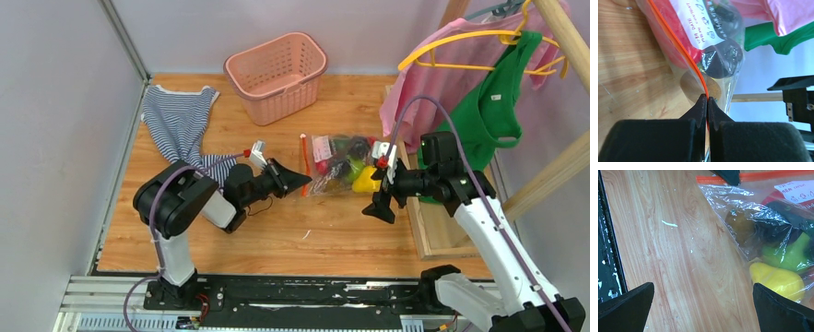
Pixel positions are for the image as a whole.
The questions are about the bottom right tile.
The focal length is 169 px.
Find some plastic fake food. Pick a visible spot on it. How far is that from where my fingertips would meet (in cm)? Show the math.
Where the fingertips would meet: at (702, 287), depth ≈ 14.9 cm
Plastic fake food: at (780, 281), depth ≈ 23.2 cm
Forward = object depth - fingertip depth = 23.2 - 14.9 = 8.3 cm
Right of the fingertips ≈ 10.4 cm
Down from the fingertips ≈ 0.3 cm
Straight-line distance = √(forward² + right² + down²) = √(8.3² + 10.4² + 0.3²) = 13.3 cm
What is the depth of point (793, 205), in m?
0.241
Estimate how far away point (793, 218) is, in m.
0.233
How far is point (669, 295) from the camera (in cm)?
31.7
